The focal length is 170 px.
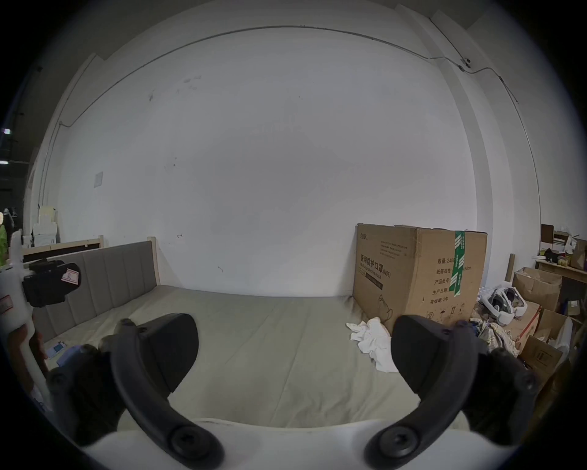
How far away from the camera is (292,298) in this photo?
1.103 metres

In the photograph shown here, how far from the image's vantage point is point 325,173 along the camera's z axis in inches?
42.92

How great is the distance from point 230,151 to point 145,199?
33.30 inches

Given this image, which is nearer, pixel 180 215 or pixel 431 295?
pixel 431 295

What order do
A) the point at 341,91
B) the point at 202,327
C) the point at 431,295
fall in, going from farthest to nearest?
the point at 341,91 → the point at 202,327 → the point at 431,295

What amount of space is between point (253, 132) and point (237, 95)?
1.400 ft

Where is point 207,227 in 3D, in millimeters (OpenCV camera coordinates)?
(-595, -54, 1118)

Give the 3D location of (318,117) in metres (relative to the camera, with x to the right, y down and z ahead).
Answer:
(0.183, -0.845, 1.059)

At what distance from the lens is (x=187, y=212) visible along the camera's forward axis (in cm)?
110.8

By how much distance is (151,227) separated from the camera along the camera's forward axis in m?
1.110

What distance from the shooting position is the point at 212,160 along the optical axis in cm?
108.0

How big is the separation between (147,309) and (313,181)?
1309mm

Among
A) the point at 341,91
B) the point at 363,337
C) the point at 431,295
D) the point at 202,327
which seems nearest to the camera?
the point at 431,295

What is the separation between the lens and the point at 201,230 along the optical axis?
111.9 cm

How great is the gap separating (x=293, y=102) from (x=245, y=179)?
2.257ft

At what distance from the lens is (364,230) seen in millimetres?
988

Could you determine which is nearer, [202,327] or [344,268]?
[202,327]

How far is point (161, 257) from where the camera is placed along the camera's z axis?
3.701 feet

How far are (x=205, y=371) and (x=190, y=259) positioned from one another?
897 millimetres

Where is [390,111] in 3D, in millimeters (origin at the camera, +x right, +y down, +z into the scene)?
(804, -1024, 1043)

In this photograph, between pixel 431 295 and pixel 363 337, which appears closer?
pixel 431 295

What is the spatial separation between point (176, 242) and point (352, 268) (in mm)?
1302

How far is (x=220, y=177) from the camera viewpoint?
1.090m
